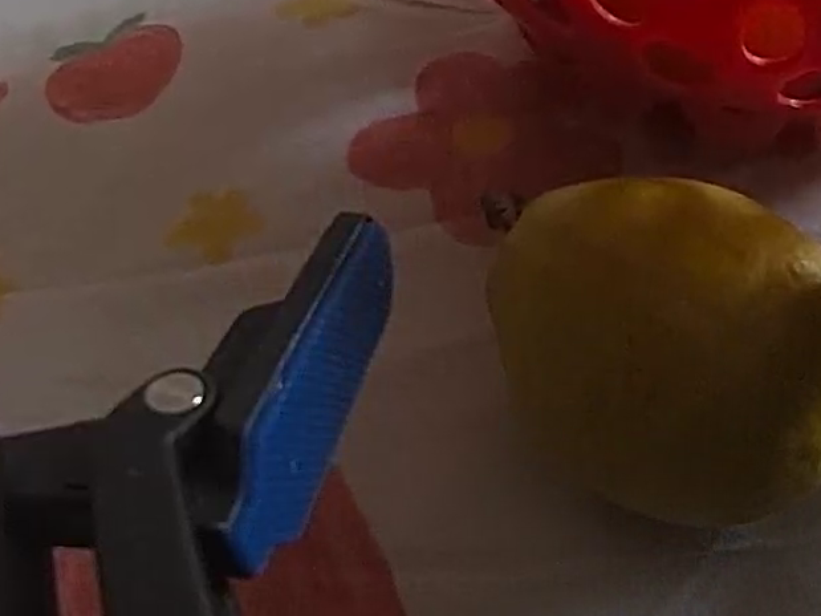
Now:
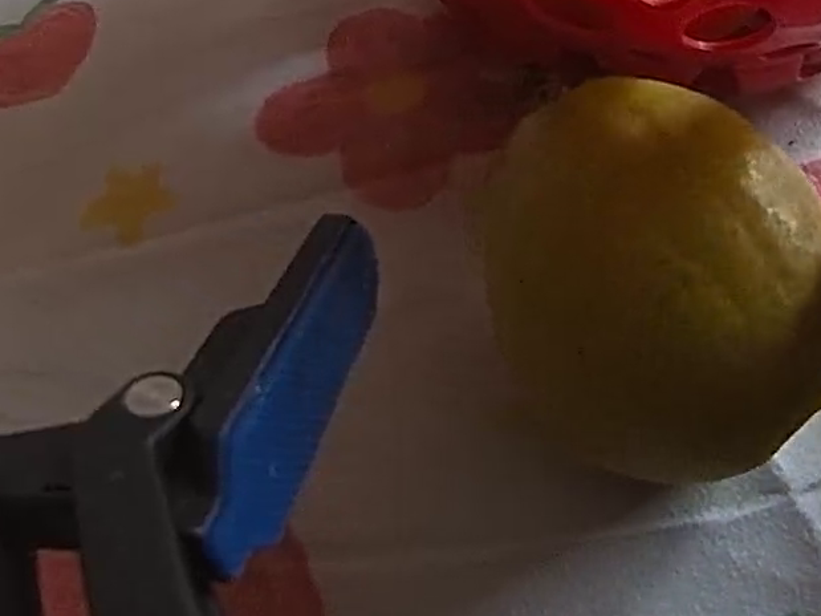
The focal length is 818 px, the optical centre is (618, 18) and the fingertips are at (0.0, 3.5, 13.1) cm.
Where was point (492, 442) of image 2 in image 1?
[572, 466]
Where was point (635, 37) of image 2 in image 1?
[731, 94]
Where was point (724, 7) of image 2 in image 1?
out of view
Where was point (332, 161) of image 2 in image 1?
[421, 196]
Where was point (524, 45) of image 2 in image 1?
[612, 96]
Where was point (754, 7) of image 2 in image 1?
out of view
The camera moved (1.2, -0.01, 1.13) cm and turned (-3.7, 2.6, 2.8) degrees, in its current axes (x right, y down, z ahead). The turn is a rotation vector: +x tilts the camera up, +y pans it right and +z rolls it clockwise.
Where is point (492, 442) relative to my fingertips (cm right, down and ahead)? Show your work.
Match in image 1: (572, 466)
Lens distortion: too large to triangulate
Depth ≈ 13.4 cm
Right of the camera ≈ -2.3 cm
Down from the camera ≈ 7.8 cm
Offset = (right, down, depth) - fingertips = (-2.3, 7.8, 13.4) - (0.0, 3.5, 13.1) = (-2.3, 4.3, 0.3) cm
Between the fingers? no
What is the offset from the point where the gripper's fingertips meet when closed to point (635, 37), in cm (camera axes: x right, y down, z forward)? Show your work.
Match in image 1: (731, 94)
Lens distortion: small
With the camera's turn undone = (731, 94) rotated by (3.7, -2.6, -2.8) degrees = (695, 36)
Shift in x = 695 - 635 = 60 px
Pixels from centre = 695 - 618 = 77 px
Depth = (focal length * move right - pixels from centre * move ahead) / shift = (818 * 1.2 - 77 * 1.13) / 60 = (981.6 - 87.01) / 60 = 894.59 / 60 = 14.9 cm
Right of the camera = (x - centre x) * depth / focal length = (635 - 618) * 14.9 / 818 = 0.3 cm
Down from the camera = (y - centre y) * depth / focal length = (37 - 18) * 14.9 / 818 = 0.3 cm
Offset = (right, down, depth) - fingertips = (0.3, 0.3, 14.9) - (0.0, 3.5, 13.1) = (0.3, -3.2, 1.8) cm
Between the fingers? no
